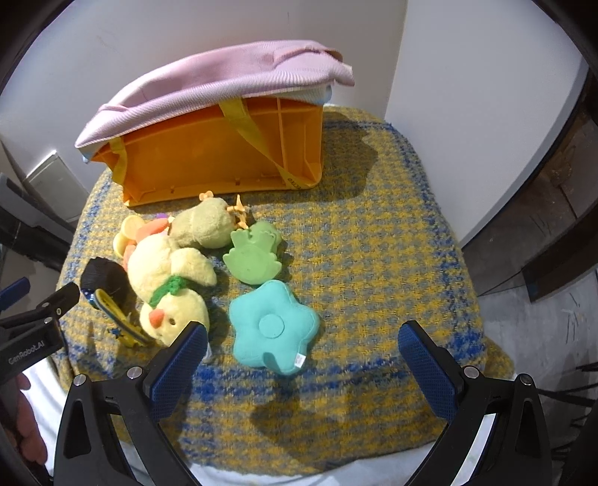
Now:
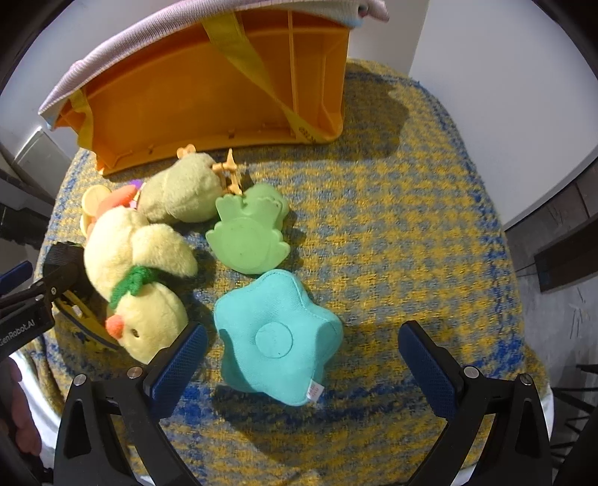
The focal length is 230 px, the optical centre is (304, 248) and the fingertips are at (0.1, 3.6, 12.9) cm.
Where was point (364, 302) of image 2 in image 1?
[336, 303]
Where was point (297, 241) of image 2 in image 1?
[287, 262]
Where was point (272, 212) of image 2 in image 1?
[269, 241]
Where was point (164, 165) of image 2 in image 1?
[184, 203]
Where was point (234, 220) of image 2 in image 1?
[243, 246]
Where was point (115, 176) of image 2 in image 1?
[140, 208]
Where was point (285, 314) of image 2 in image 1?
[279, 308]
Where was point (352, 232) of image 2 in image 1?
[327, 254]
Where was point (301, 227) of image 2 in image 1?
[290, 252]
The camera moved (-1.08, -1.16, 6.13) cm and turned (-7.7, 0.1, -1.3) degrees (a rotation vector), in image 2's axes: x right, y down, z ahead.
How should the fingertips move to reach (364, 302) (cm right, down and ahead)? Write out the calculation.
Match in image 1: (336, 303)
Lens distortion: small
Corrected for the turn = (336, 303) rotated by (7.7, -0.1, 1.3) degrees = (334, 272)
Shift in x = 334 - 364 = -30 px
Pixels from centre = 334 - 304 = 30 px
Depth = (focal length × move right - pixels from centre × move ahead) / shift = (230 × (-1.08) - 30 × 6.13) / (-30) = (-248.4 - 183.9) / (-30) = -432.3 / (-30) = 14.4 cm
Right of the camera ≈ 3.9 cm
Down from the camera ≈ 3.5 cm
From the fingertips = (right, down, depth) - fingertips = (3.9, 3.5, 14.4) - (0.1, 3.6, 12.9) = (3.8, -0.1, 1.5) cm
Between the fingers? maybe
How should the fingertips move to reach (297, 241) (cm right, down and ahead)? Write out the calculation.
Match in image 1: (287, 262)
Lens distortion: small
Corrected for the turn = (287, 262) rotated by (7.7, -0.1, 1.3) degrees = (287, 231)
Shift in x = 287 - 297 = -10 px
Pixels from centre = 287 - 304 = -17 px
Depth = (focal length × move right - pixels from centre × move ahead) / shift = (230 × (-1.08) - (-17) × 6.13) / (-10) = (-248.4 - (-104.21)) / (-10) = -144.19 / (-10) = 14.4 cm
Right of the camera = (x - centre x) × depth / focal length = (297 - 304) × 14.4 / 230 = -0.4 cm
Down from the camera = (y - centre y) × depth / focal length = (241 - 248) × 14.4 / 230 = -0.4 cm
From the fingertips = (right, down, depth) - fingertips = (-0.4, -0.4, 14.4) - (0.1, 3.6, 12.9) = (-0.5, -4.0, 1.5) cm
Between the fingers? no
